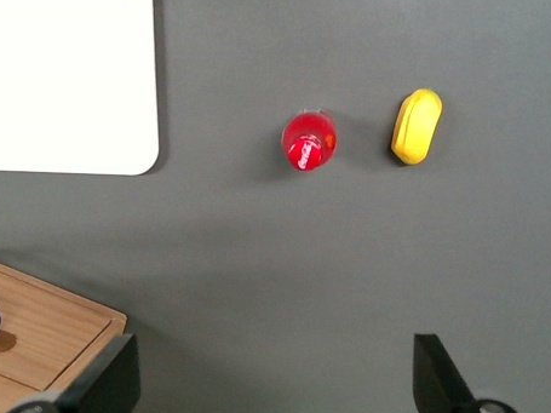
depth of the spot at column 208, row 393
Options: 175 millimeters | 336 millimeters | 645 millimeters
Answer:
645 millimeters
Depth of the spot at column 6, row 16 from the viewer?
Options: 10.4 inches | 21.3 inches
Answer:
21.3 inches
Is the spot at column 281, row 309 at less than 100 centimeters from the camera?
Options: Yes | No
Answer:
Yes
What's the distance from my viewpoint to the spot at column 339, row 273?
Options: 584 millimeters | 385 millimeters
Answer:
584 millimeters
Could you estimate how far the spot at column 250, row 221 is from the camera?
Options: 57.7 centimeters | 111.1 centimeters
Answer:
57.7 centimeters
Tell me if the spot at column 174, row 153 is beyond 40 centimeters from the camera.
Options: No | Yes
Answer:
Yes
